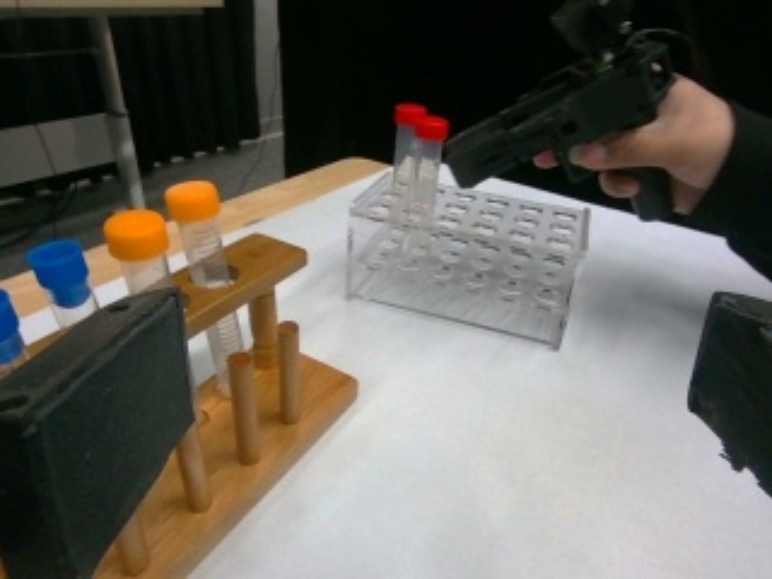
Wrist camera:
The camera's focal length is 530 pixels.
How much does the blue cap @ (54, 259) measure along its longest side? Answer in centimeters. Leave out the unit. 2.2
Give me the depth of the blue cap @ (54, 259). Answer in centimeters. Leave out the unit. 17.3
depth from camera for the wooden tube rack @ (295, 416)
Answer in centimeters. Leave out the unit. 25.5
